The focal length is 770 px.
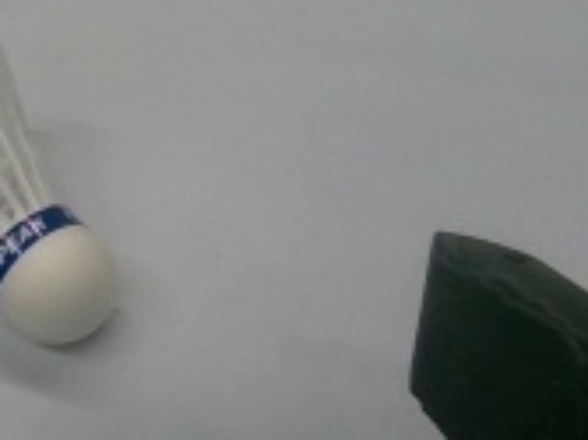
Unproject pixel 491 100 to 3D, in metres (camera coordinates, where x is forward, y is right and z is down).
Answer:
(0.220, 0.049, -0.031)

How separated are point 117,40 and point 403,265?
125 mm

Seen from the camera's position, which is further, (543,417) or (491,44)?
(491,44)

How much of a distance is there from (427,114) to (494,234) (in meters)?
0.044

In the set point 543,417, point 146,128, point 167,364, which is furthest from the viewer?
point 146,128

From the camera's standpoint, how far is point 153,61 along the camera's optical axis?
23.6cm

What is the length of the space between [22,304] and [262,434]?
53 millimetres

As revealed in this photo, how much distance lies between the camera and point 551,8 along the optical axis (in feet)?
0.820

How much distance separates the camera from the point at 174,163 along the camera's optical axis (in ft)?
0.663

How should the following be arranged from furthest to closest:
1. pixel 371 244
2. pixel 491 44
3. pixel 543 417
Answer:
pixel 491 44, pixel 371 244, pixel 543 417

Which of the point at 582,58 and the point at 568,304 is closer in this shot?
the point at 568,304

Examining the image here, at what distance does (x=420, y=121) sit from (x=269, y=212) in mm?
51

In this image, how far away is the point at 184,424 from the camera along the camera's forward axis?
14.7cm

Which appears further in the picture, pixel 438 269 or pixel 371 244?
pixel 371 244

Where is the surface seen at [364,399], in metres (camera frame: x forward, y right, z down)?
(0.153, 0.013, 0.035)

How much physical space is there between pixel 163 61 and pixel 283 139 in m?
0.053

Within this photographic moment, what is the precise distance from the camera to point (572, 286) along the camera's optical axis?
0.090 metres

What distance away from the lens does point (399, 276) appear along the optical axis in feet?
0.576

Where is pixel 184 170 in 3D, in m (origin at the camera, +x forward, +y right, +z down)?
(0.200, -0.029, -0.013)

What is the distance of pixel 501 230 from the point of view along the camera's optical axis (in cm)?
18.6

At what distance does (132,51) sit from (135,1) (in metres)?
0.030

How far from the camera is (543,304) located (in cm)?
8.4

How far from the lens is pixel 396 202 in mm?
192
